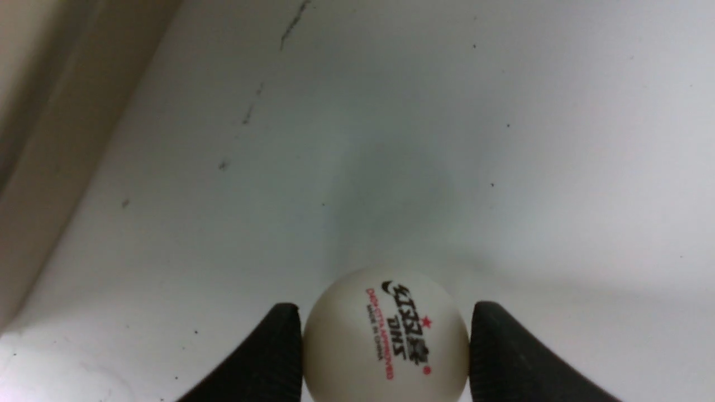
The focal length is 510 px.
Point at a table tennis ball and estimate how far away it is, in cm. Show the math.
Pixel: (386, 342)
Edge pixels: (304, 335), (467, 335)
Size in the image = 467 - 304 = 163 px
Physical size ≈ 3.6 cm
Distance from the camera = focal length * physical size / size in the image = 510 * 3.6 / 163 = 11.3 cm
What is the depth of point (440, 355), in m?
0.106
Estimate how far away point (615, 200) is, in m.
0.136
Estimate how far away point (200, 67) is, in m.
0.134
